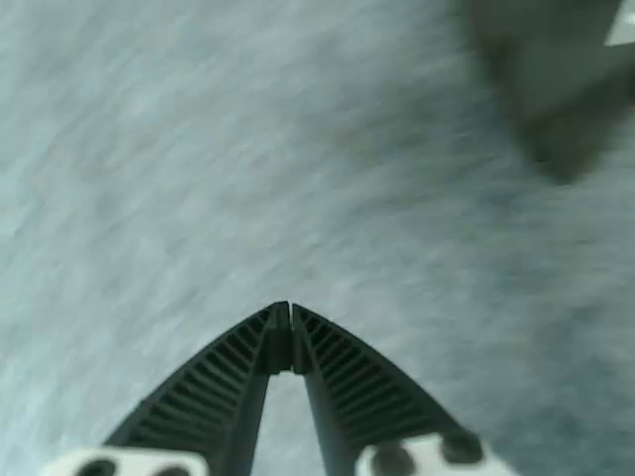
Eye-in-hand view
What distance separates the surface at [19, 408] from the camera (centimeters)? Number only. 24.9
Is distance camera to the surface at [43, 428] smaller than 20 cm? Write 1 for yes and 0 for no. 0
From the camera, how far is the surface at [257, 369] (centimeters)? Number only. 10.6
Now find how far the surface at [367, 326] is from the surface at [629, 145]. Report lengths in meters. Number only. 0.142
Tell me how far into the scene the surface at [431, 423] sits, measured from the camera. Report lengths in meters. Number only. 0.085
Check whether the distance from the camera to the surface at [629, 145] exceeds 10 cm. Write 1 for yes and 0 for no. 1
